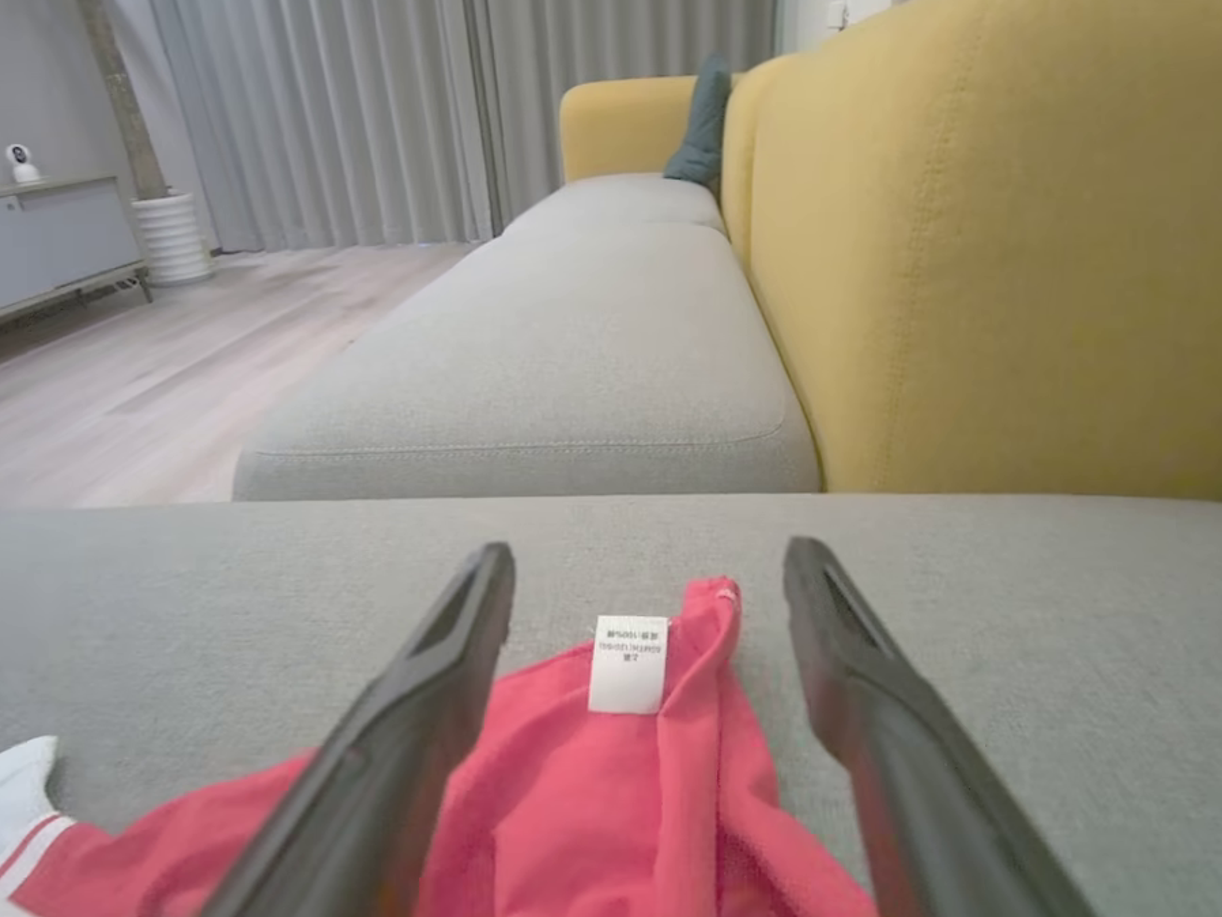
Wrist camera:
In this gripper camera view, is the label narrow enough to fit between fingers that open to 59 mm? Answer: Yep
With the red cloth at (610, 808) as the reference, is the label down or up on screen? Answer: Up
